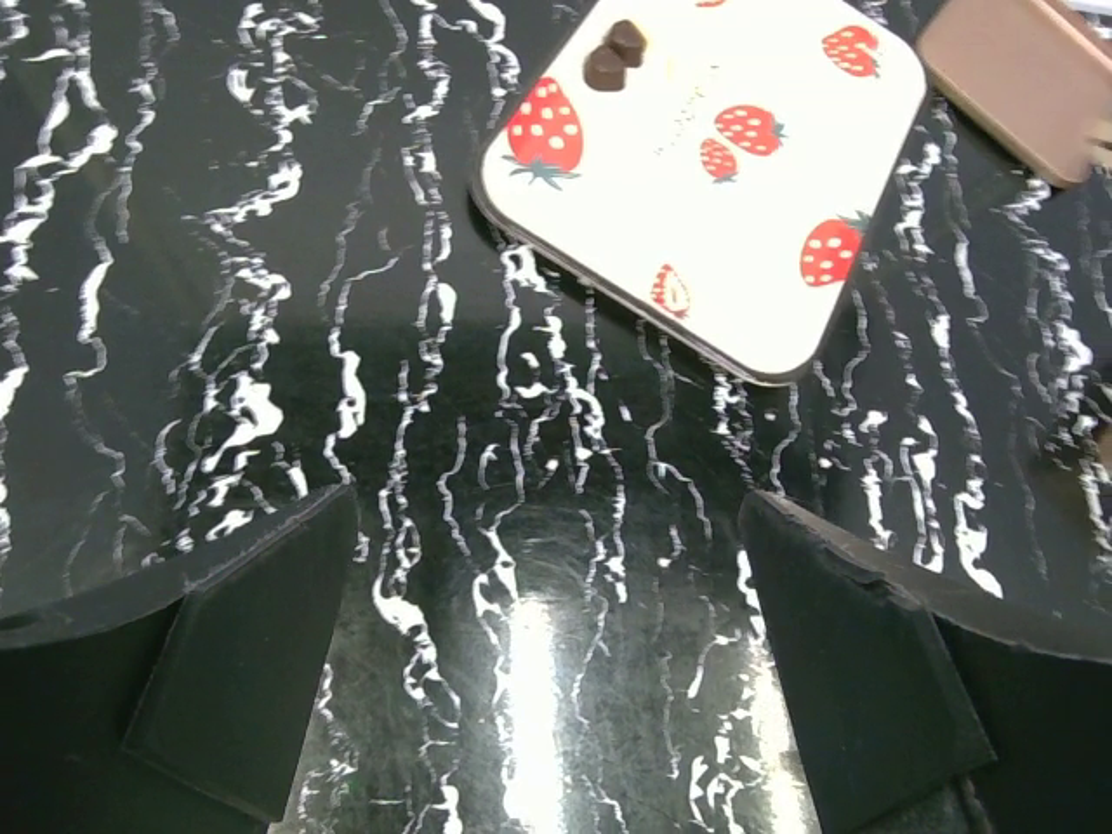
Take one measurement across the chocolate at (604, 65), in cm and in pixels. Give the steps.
Real size ≈ 3.2 cm
Edges: (604, 46), (604, 91)
Size in the image = 91 − 46 = 45 px
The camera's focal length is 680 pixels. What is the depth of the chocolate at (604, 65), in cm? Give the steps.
Distance from the camera = focal length × real size ÷ size in the image = 680 × 3.2 ÷ 45 = 48.4 cm
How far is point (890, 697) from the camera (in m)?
0.087
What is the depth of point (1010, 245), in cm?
55.0
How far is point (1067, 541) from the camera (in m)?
0.486
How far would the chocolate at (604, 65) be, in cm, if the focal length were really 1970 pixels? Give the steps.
Distance from the camera = focal length × real size ÷ size in the image = 1970 × 3.2 ÷ 45 = 140.1 cm
